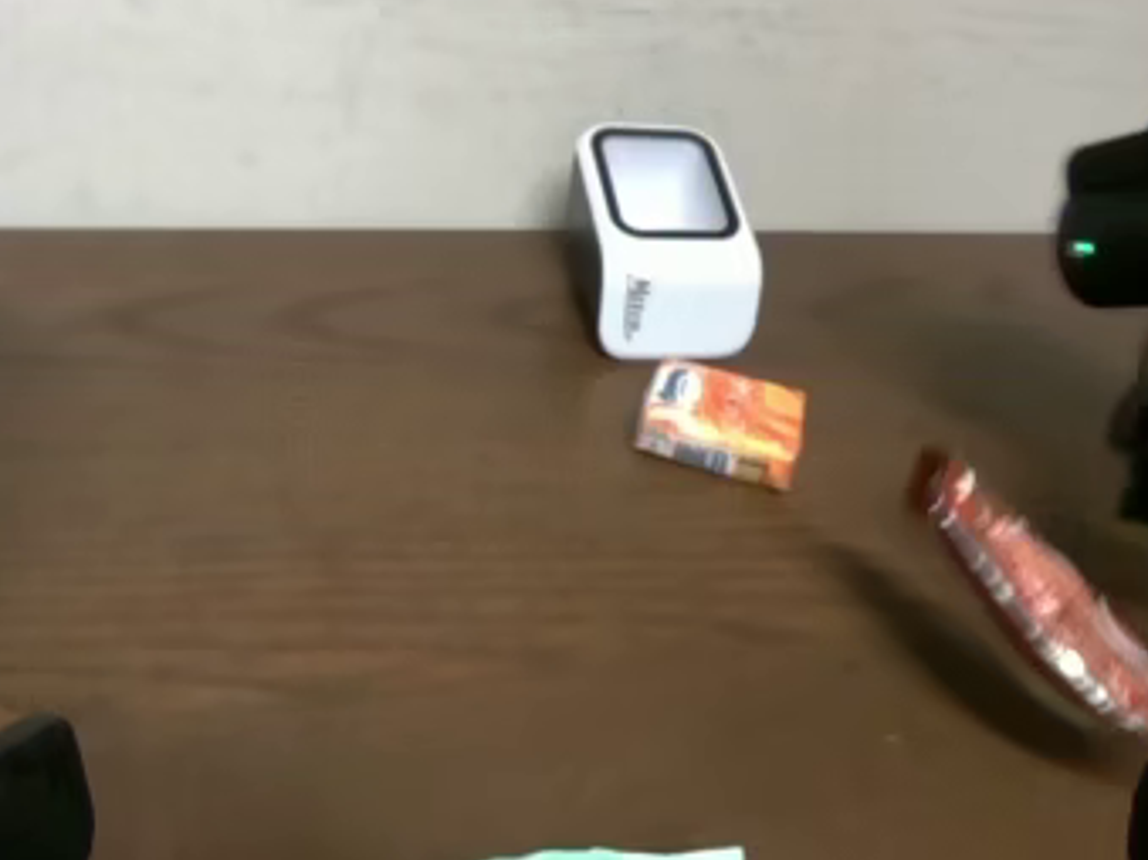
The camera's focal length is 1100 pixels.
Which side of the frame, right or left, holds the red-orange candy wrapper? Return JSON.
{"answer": "right"}
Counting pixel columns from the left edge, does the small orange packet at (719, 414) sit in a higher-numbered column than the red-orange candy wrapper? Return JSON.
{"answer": "no"}
